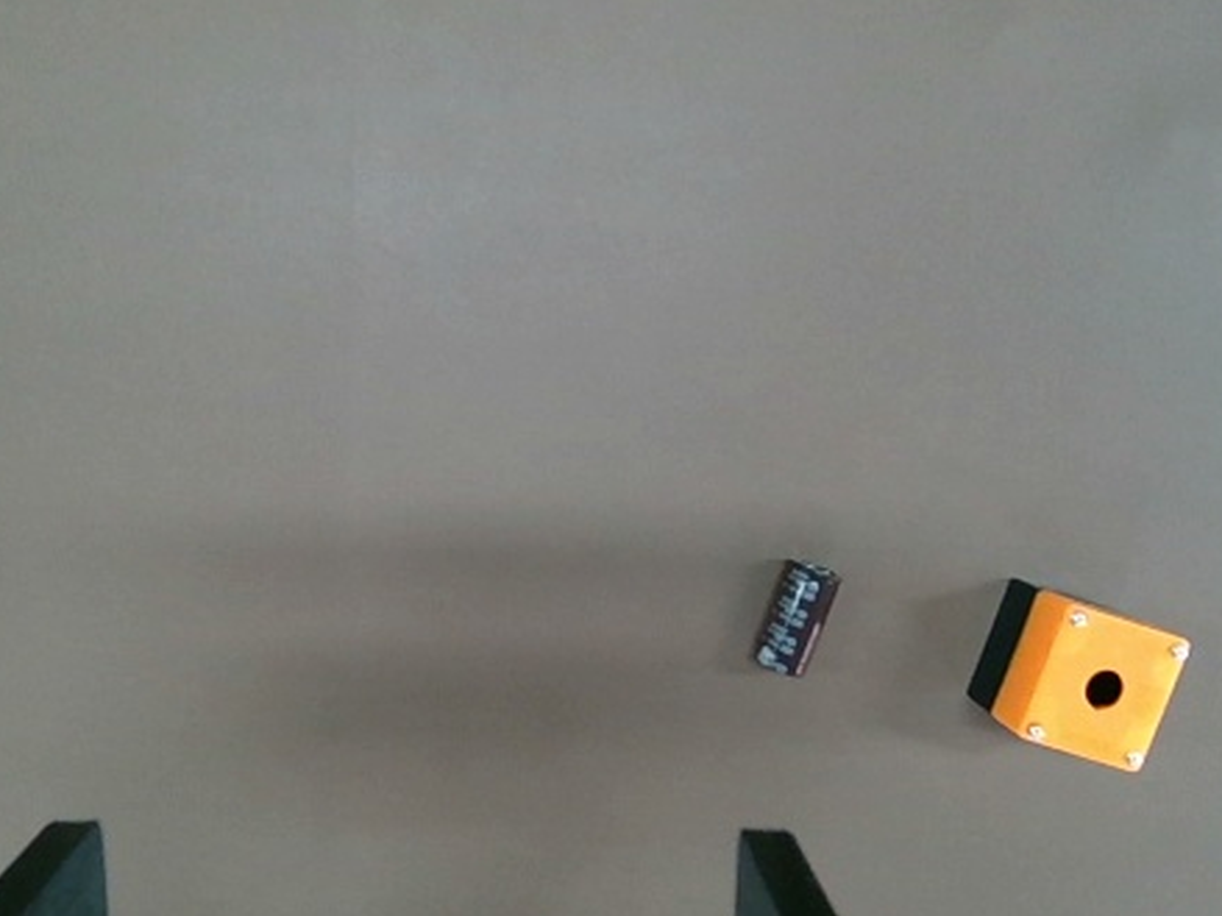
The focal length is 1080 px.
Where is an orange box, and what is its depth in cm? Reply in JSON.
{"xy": [1078, 677], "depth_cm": 57.4}
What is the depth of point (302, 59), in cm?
57.6
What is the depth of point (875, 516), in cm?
62.0
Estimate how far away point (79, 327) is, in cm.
59.2
